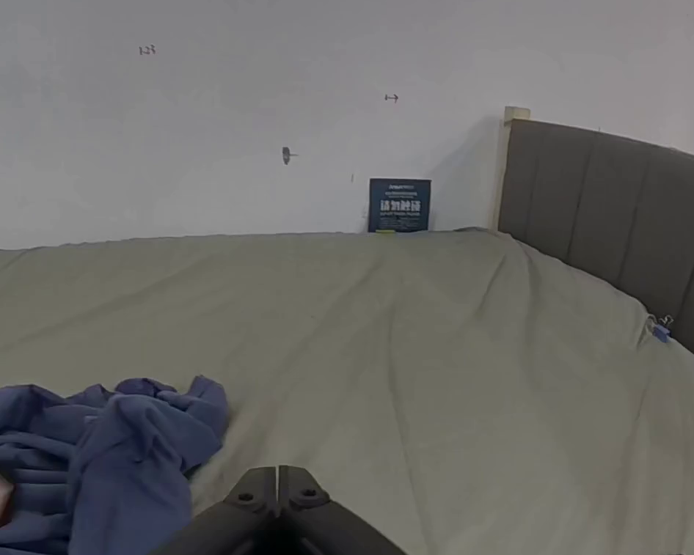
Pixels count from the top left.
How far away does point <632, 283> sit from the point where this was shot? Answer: Approximately 64.3 cm.
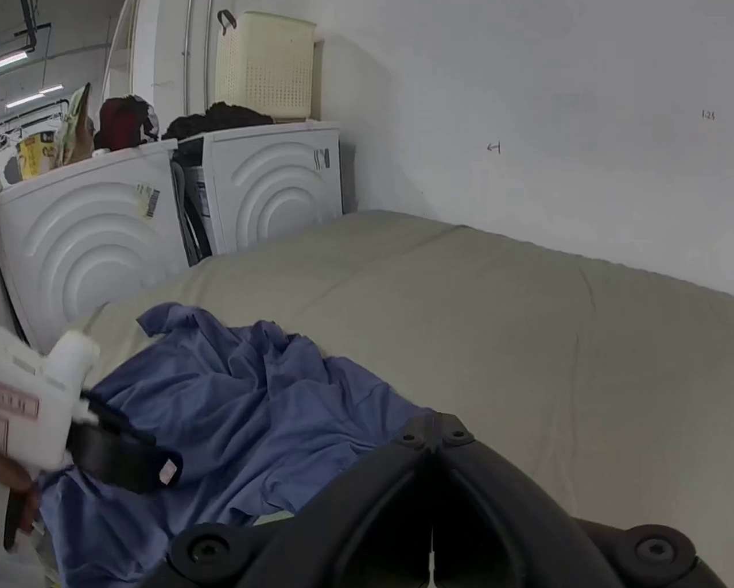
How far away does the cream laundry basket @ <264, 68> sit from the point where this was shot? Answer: Approximately 107.0 cm.
